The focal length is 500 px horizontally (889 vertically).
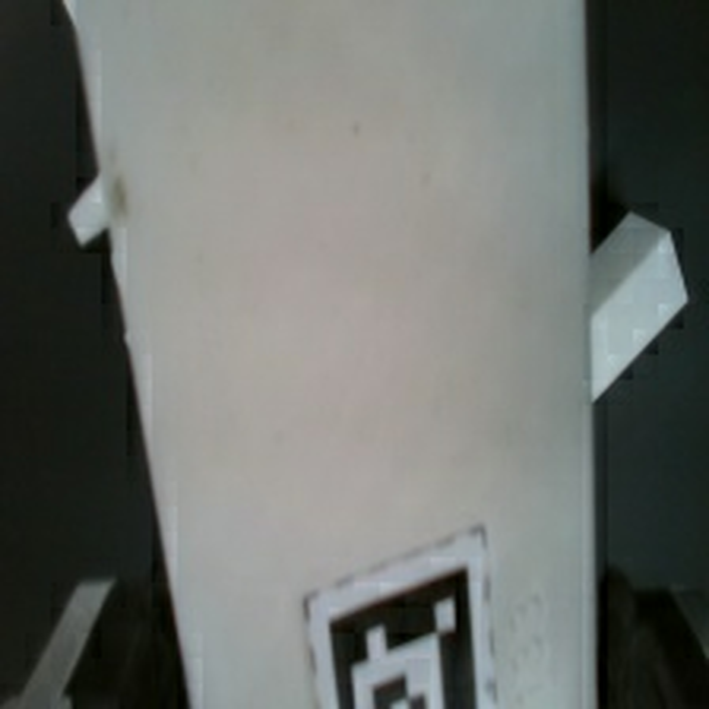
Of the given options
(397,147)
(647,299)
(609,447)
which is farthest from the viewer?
(609,447)

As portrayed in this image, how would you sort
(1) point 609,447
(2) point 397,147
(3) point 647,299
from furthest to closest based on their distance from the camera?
(1) point 609,447
(3) point 647,299
(2) point 397,147

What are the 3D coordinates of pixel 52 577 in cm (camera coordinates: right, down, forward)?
(-15.3, 6.4, 24.9)

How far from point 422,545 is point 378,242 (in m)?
0.02

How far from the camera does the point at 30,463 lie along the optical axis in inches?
9.37

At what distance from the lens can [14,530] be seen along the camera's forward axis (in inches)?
9.57

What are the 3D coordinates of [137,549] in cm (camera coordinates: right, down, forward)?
(-11.0, 5.6, 24.9)

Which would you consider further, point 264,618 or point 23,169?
point 23,169

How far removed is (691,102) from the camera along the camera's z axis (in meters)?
0.23

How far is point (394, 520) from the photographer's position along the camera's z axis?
6.0cm

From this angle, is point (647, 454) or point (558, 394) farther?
point (647, 454)

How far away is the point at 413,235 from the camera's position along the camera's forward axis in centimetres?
5.6

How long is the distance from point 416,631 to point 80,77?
210mm

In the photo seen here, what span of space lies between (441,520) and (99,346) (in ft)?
0.70

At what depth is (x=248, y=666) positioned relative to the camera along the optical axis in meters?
0.06

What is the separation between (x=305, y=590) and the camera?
6.1 cm

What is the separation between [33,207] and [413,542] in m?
0.22

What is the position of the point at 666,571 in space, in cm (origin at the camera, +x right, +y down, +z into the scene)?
(16.4, 6.7, 26.9)

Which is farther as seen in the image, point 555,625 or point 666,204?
point 666,204

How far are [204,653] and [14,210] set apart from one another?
0.21 metres

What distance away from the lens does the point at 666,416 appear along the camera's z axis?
9.96 inches

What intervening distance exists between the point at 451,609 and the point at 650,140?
0.716ft

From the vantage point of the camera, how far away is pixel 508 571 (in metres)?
0.06
